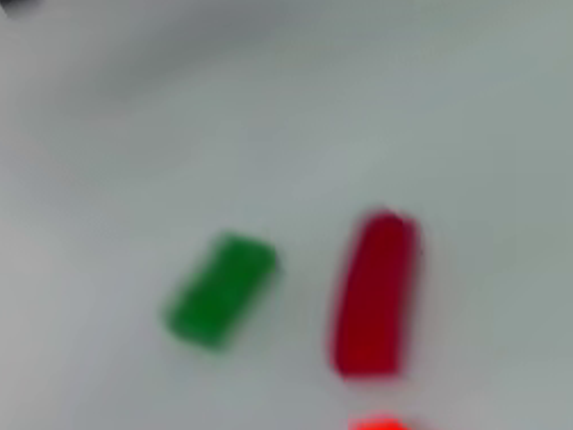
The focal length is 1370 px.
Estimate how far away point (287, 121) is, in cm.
41.3
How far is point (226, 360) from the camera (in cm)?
35.6
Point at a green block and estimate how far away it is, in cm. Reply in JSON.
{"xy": [221, 292], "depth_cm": 36.0}
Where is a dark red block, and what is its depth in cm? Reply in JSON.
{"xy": [374, 292], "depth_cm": 34.4}
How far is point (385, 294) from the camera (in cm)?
34.3
